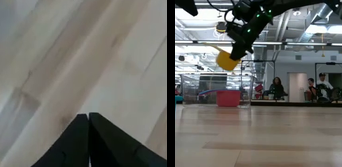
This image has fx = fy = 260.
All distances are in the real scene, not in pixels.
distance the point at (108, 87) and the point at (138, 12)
Roughly 120 mm.
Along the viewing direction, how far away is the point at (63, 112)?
Looks like 322 mm.
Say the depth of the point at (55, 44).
It's 346 mm away.
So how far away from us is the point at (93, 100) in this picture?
About 329 mm from the camera.
